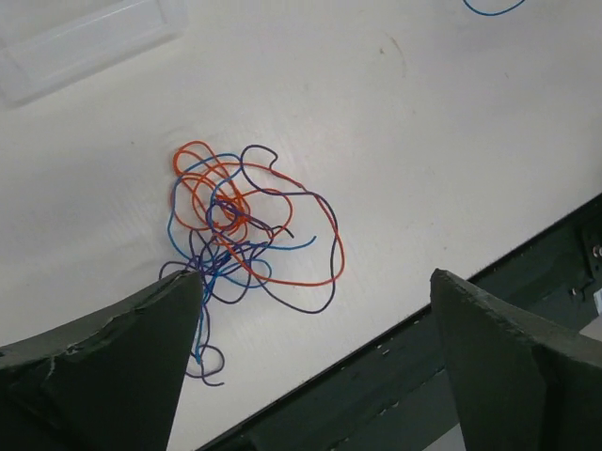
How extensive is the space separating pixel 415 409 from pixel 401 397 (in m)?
0.022

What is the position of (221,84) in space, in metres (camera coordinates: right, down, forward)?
(-0.059, -0.105, 0.308)

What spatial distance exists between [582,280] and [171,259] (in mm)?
442

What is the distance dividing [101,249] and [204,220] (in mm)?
74

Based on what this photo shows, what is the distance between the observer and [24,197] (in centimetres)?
27.5

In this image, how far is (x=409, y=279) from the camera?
376 mm

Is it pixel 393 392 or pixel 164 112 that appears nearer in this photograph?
pixel 164 112

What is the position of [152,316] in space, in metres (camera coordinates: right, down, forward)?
(-0.039, 0.024, 0.110)

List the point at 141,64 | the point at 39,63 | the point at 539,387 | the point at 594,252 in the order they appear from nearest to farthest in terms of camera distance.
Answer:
1. the point at 539,387
2. the point at 39,63
3. the point at 141,64
4. the point at 594,252

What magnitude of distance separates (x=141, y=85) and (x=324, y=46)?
145mm

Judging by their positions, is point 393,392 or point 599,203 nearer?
point 393,392

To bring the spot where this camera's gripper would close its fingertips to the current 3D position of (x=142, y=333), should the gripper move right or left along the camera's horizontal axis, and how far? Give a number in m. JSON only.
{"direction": "left", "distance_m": 0.045}

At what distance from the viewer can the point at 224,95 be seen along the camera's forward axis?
309 millimetres

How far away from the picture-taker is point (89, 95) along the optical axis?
28.2 cm

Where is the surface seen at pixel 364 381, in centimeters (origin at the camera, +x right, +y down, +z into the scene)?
(5.8, 14.2, 36.9)

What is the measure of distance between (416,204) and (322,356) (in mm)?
160

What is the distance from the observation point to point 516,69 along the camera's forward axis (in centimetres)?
39.3

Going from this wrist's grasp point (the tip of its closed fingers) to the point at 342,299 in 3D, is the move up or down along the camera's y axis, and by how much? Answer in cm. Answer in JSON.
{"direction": "down", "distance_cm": 4.5}

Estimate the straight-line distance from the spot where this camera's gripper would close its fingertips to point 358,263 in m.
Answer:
0.214

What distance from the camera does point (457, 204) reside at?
0.385 m

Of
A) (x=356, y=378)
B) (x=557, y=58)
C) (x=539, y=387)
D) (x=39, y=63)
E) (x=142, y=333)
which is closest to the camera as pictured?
(x=539, y=387)

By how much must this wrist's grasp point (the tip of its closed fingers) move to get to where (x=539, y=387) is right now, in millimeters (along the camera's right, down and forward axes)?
(40, 11, -75)

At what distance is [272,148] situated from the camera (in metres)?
0.324

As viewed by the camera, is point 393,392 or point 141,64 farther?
point 393,392

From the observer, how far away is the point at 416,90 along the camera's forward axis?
1.180 feet

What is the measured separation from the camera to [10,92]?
0.818 ft

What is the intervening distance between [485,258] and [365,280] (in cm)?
13.6
